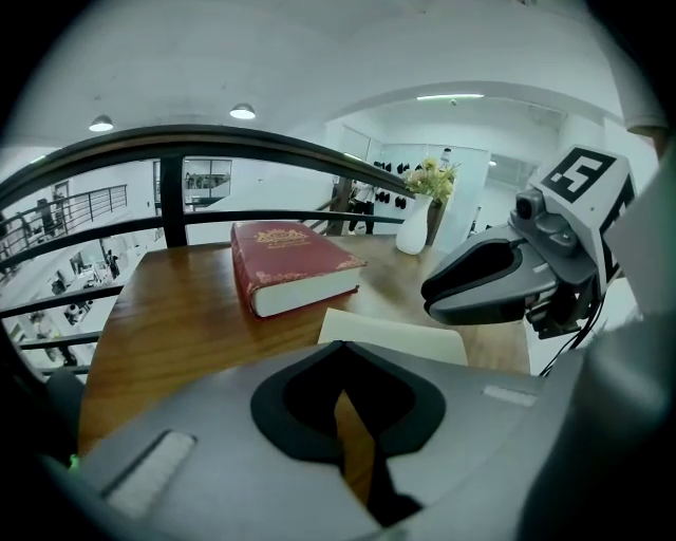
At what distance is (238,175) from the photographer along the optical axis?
4.015m

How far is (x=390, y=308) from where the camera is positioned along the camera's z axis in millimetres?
247

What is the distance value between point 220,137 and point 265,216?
24.9 cm

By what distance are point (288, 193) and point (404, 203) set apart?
8.728ft

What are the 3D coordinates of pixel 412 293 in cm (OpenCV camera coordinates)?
(14.0, 5.1, 29.9)

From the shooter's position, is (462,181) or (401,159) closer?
(462,181)

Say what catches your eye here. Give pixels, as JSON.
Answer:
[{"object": "case", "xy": [393, 336]}]

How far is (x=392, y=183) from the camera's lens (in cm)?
70.9

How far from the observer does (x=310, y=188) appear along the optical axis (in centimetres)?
200.8

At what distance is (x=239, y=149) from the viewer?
308 mm

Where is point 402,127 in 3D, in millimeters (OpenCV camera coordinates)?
(1416, -3257, 2866)

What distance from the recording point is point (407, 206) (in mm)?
3368

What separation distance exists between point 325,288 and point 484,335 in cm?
27.7

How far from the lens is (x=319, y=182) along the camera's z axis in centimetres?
205.1

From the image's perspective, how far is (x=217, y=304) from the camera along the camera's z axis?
17.5 cm

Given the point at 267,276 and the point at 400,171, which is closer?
the point at 267,276

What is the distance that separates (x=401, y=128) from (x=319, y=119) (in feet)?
6.403
